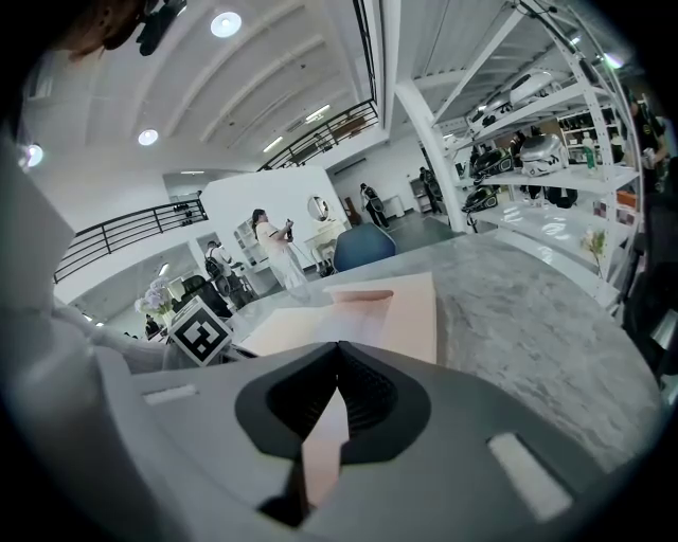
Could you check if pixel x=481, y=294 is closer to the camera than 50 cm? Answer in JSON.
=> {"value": true}
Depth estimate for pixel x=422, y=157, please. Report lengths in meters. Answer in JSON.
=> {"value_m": 4.279}
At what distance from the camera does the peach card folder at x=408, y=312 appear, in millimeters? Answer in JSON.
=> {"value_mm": 200}
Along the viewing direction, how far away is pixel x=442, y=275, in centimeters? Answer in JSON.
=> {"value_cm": 32.5}
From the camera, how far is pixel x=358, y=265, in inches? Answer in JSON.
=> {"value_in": 44.3}
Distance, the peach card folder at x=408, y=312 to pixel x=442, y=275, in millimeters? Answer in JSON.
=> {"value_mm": 191}
